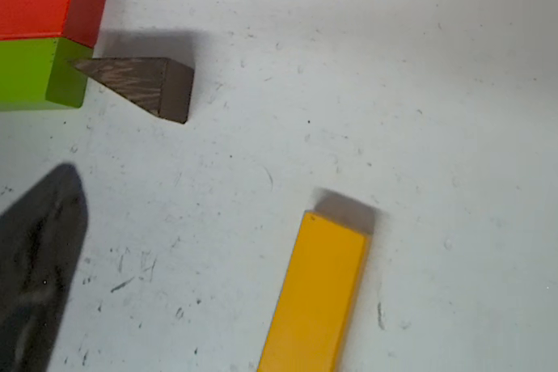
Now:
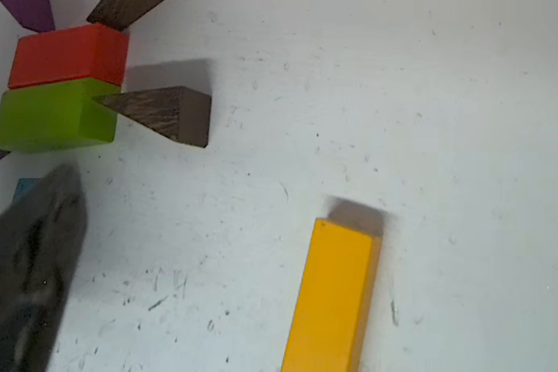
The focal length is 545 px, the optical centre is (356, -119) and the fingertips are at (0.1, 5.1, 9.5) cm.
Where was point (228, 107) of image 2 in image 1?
[212, 83]
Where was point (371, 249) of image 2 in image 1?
[362, 247]
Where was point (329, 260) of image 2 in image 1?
[317, 255]
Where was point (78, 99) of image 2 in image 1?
[47, 60]
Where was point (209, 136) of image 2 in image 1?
[189, 112]
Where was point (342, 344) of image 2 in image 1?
[326, 344]
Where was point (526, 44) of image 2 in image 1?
[536, 49]
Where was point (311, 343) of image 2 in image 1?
[293, 340]
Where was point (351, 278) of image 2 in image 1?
[340, 276]
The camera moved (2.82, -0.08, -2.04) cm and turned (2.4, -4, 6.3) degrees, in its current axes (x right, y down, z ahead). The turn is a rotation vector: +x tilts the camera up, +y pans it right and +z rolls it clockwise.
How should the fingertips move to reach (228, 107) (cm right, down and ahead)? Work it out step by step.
In image 1: (212, 83)
Lens distortion: small
Without the rotation = (212, 83) rotated by (-2.4, 4, -6.3) degrees = (274, 119)
Parallax in x = 274 - 228 = 46 px
Pixels from centre = 274 - 356 = -82 px
Depth = (focal length * move right - pixels from centre * move ahead) / parallax = (545 * 2.82 - (-82) * (-2.04)) / 46 = (1536.9 - 167.28) / 46 = 1369.62 / 46 = 29.8 cm
Right of the camera ≈ -7.0 cm
Down from the camera ≈ 11.5 cm
From the fingertips = (right, down, depth) - fingertips = (-7.0, 11.5, 29.8) - (0.1, 5.1, 9.5) = (-7.1, 6.4, 20.3) cm
If I closed now, would that point be between the fingertips? no
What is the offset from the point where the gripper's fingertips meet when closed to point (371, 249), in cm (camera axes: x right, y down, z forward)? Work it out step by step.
In image 1: (362, 247)
Lens distortion: small
Without the rotation = (362, 247) rotated by (-2.4, 4, -6.3) degrees = (444, 278)
Parallax in x = 444 - 371 = 73 px
Pixels from centre = 444 - 356 = 88 px
Depth = (focal length * move right - pixels from centre * move ahead) / parallax = (545 * 2.82 - 88 * (-2.04)) / 73 = (1536.9 - (-179.52)) / 73 = 1716.42 / 73 = 23.5 cm
Right of the camera ≈ 0.7 cm
Down from the camera ≈ 14.8 cm
From the fingertips = (right, down, depth) - fingertips = (0.7, 14.8, 23.5) - (0.1, 5.1, 9.5) = (0.6, 9.7, 14.0) cm
If I closed now, would that point be between the fingertips? no
